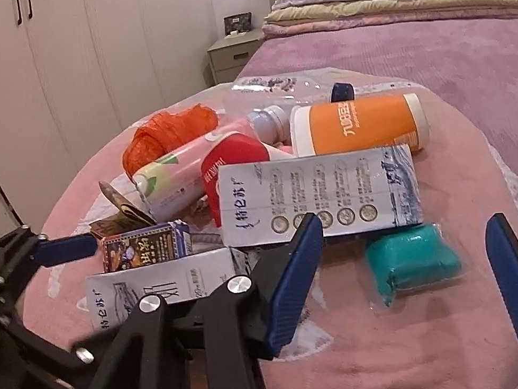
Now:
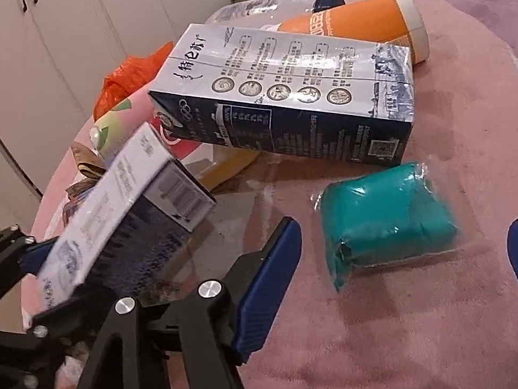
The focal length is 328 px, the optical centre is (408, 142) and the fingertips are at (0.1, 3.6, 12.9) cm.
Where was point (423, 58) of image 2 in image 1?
[422, 146]
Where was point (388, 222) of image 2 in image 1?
[420, 260]
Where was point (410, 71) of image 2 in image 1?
[413, 171]
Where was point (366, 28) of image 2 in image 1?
[383, 124]
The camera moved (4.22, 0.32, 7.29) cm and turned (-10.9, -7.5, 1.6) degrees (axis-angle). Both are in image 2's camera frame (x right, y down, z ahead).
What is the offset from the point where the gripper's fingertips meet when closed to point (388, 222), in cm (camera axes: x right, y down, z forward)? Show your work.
Match in image 1: (420, 260)
Lens distortion: small
Corrected for the turn = (420, 260) rotated by (10.9, 7.5, -1.6) degrees = (464, 193)
Shift in x = 464 − 388 = 76 px
Pixels from centre = 464 − 408 = 56 px
Depth = (focal length × move right − pixels from centre × move ahead) ÷ shift = (328 × 4.22 − 56 × 7.29) ÷ 76 = (1384.16 − 408.24) ÷ 76 = 975.92 ÷ 76 = 12.8 cm
Right of the camera = (x − centre x) × depth ÷ focal length = (388 − 408) × 12.8 ÷ 328 = -0.8 cm
Down from the camera = (y − centre y) × depth ÷ focal length = (222 − 142) × 12.8 ÷ 328 = 3.1 cm
Offset = (right, down, depth) − fingertips = (-0.8, 3.1, 12.8) − (0.1, 3.6, 12.9) = (-0.9, -0.5, -0.1) cm
Between the fingers? yes
